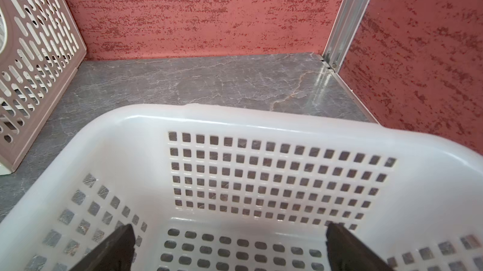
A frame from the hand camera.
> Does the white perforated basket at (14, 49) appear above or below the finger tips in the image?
above
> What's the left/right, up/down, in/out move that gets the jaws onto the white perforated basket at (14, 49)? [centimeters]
25.2 cm to the left, 5.2 cm up and 18.4 cm forward
